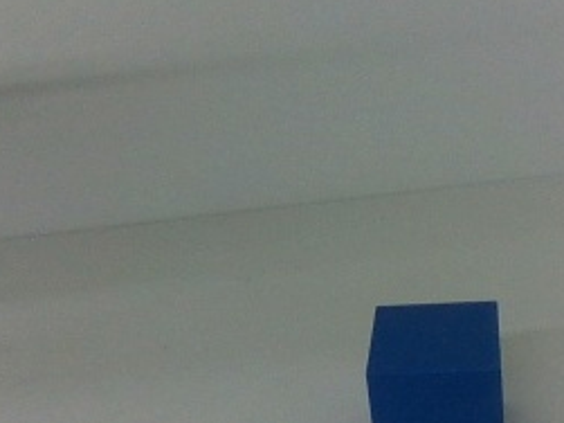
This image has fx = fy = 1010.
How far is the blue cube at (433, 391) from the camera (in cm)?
36.5
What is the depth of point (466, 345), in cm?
38.0
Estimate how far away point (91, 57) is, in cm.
59.6
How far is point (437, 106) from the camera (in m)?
0.616
